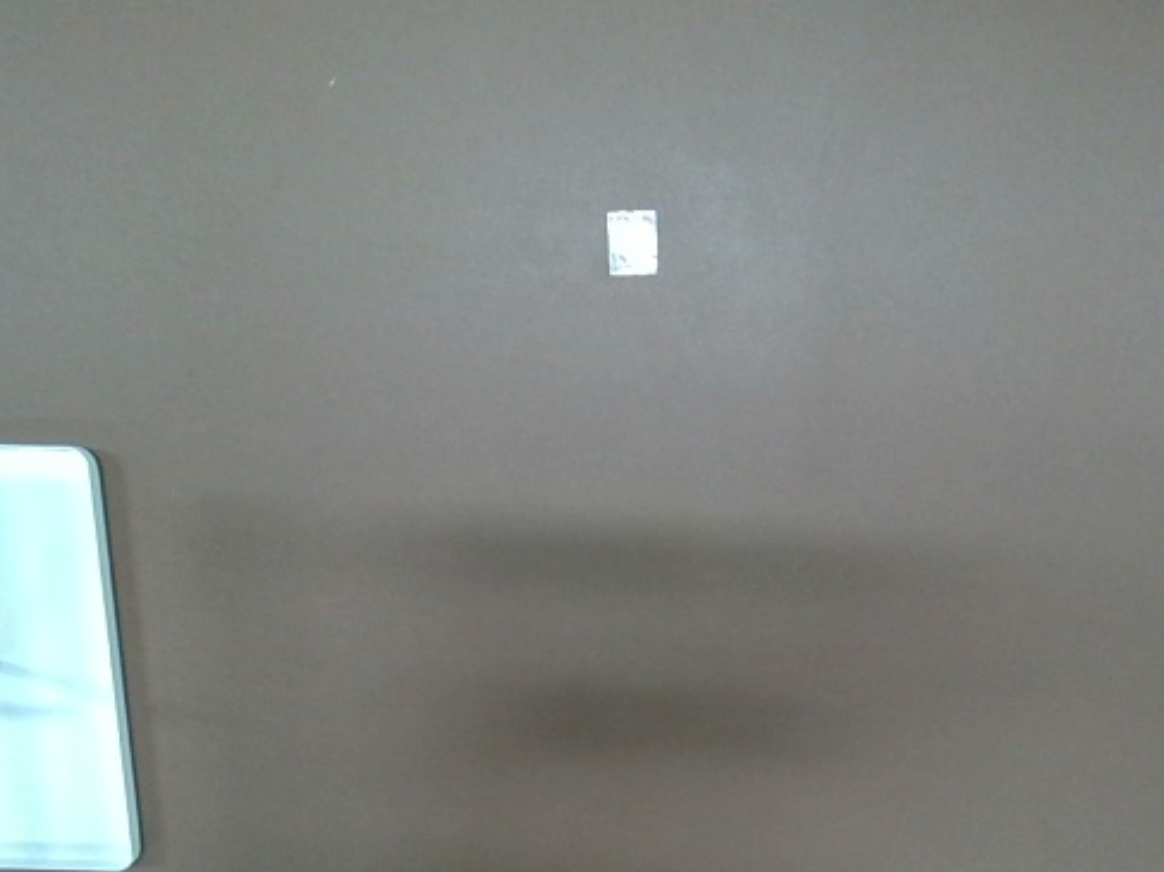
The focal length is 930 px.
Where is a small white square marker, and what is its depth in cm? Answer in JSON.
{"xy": [632, 242], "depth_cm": 45.5}
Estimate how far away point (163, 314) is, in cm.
46.4
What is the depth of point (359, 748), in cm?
51.4
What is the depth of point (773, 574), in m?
0.490
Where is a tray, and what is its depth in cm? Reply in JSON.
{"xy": [13, 658], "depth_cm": 49.8}
